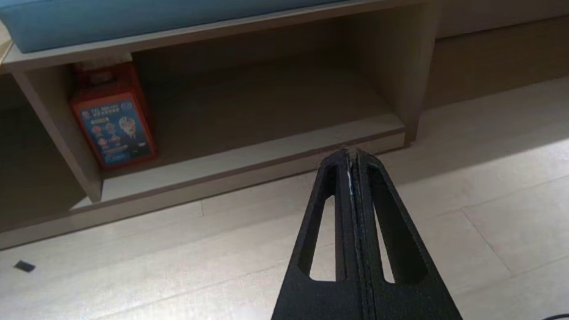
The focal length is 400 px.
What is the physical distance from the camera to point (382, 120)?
1079 millimetres

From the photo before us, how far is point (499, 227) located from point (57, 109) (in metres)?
0.975

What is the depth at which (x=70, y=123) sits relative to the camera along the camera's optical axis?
87.1cm

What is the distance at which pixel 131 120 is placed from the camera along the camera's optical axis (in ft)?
3.088

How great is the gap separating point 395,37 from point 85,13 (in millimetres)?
680

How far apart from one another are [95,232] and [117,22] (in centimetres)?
49.3

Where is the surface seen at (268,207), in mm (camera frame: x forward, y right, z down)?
(977, -37, 115)

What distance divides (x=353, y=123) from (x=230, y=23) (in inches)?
17.66

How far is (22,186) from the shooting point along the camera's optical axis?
98.3 centimetres

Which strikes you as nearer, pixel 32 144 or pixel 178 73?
pixel 32 144

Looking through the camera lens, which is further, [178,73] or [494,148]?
[178,73]

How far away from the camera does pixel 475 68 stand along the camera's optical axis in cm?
136.8

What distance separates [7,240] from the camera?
916 mm

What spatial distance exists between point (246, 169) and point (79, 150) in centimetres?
36.2

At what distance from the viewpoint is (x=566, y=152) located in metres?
1.039

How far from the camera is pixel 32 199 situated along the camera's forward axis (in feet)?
3.124

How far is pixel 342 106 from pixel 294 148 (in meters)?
0.219

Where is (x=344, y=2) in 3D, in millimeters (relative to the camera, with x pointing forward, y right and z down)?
(807, 121, -316)

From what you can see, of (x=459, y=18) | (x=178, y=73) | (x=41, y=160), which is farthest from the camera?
(x=459, y=18)

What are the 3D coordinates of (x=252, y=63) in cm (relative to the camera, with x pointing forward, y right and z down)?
(133.1, -10.1, -31.5)

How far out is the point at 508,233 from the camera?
86.5 centimetres

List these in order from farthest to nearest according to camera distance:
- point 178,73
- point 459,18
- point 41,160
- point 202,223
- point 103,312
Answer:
1. point 459,18
2. point 178,73
3. point 41,160
4. point 202,223
5. point 103,312
